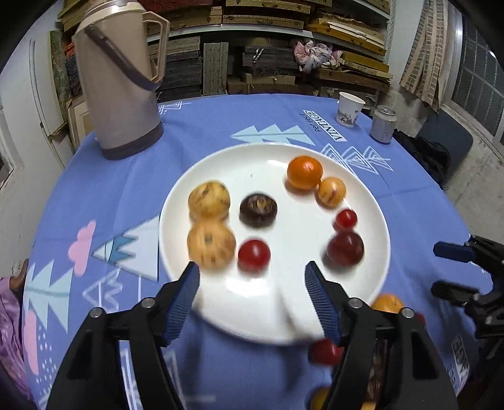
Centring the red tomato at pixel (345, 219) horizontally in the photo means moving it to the left.
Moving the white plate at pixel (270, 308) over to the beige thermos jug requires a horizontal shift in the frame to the left.
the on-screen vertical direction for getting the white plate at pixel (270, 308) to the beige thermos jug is up
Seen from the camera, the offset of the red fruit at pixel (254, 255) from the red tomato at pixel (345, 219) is 4.1 in left, 1.2 in down and 1.4 in back.
